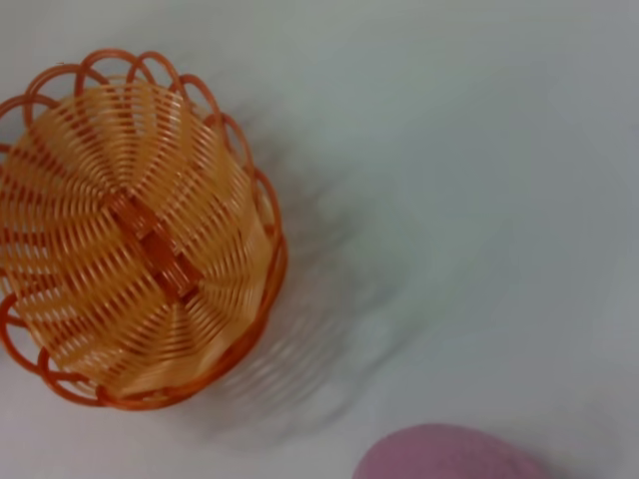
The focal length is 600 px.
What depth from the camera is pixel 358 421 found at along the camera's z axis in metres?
0.225

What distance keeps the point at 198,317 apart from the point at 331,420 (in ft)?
0.228

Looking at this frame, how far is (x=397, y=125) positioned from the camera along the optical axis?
279 millimetres

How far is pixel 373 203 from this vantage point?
0.868 feet

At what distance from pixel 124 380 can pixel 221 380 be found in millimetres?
37

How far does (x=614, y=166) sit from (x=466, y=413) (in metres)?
0.116

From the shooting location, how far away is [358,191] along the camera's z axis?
26.9 centimetres

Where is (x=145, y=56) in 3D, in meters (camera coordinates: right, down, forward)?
(-0.082, -0.084, 0.278)

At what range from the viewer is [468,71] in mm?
282

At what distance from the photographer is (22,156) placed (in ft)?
0.956

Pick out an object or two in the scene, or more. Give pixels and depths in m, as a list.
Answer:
- peach [450, 453]: 0.177 m

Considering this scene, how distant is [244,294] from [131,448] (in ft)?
0.247

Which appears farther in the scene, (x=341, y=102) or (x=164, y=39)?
(x=164, y=39)

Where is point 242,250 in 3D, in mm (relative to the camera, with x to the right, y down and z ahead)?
(-36, 4, 259)

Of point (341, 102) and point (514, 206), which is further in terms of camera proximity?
point (341, 102)

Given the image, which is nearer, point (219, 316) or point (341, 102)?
point (219, 316)

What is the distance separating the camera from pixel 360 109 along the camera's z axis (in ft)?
0.947

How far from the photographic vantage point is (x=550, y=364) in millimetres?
217
